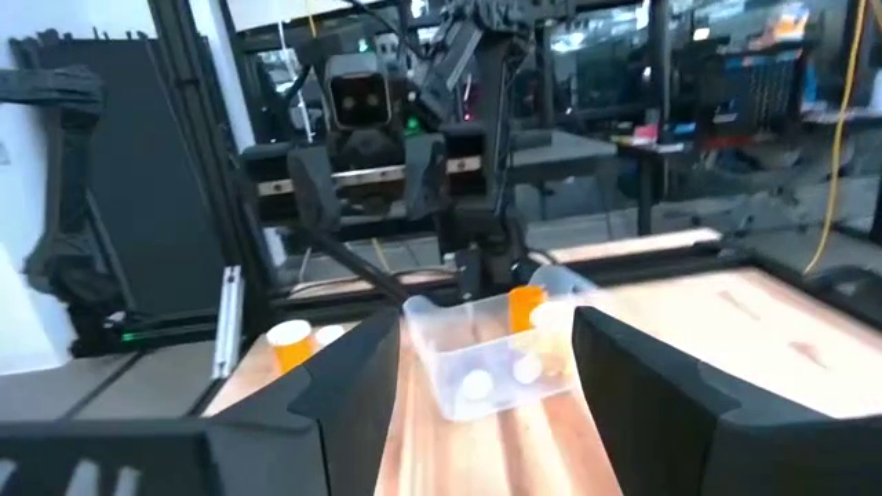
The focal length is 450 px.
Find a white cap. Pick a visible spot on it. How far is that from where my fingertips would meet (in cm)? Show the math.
Where the fingertips would meet: at (493, 324), depth ≈ 10.9 cm
White cap: at (290, 332), depth ≈ 49.6 cm
Ahead = object depth − fingertip depth = 49.6 − 10.9 = 38.7 cm
Right of the fingertips ≈ -18.9 cm
Down from the fingertips ≈ 7.6 cm
Straight-line distance = √(ahead² + right² + down²) = √(38.7² + (-18.9)² + 7.6²) = 43.7 cm
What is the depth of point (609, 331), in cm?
8.8
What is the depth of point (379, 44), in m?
0.35
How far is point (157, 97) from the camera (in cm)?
222.6
